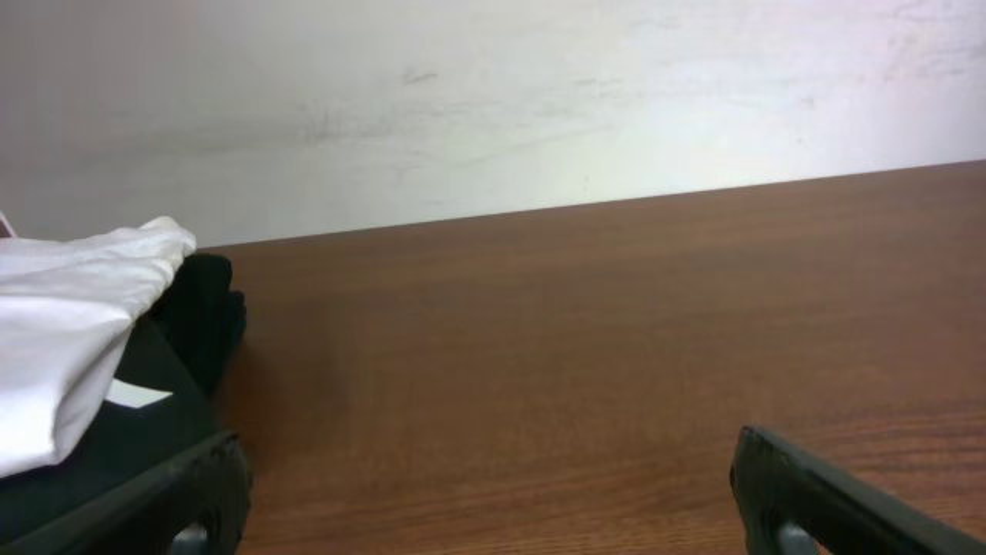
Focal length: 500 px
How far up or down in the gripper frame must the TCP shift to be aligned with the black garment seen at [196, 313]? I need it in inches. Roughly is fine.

4 down

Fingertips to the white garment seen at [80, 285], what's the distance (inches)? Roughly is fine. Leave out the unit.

13

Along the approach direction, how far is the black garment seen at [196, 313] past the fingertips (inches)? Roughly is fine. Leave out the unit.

9

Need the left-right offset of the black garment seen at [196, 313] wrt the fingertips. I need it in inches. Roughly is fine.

8 left

